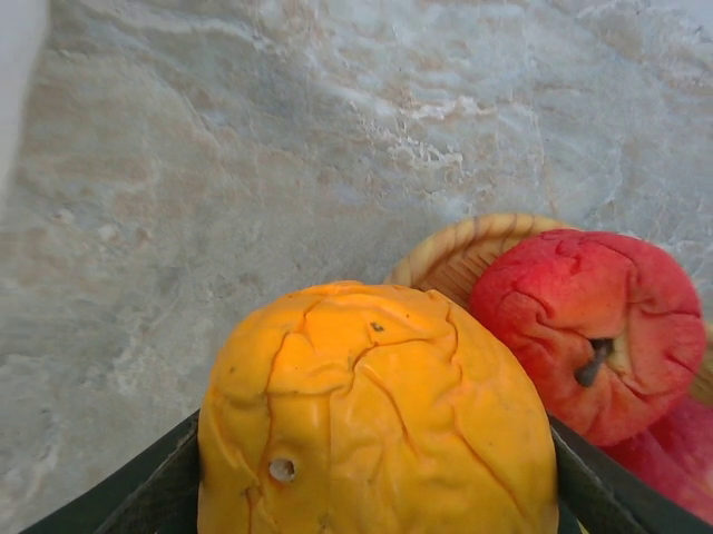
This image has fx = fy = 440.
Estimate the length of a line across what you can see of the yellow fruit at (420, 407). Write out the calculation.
Actual size: about 6.1 cm
Opposite edges: (202, 407), (543, 407)
Apparent size = 543 - 202 = 341 px
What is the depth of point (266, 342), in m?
0.08
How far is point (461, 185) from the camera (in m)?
0.19
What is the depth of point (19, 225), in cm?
15.6
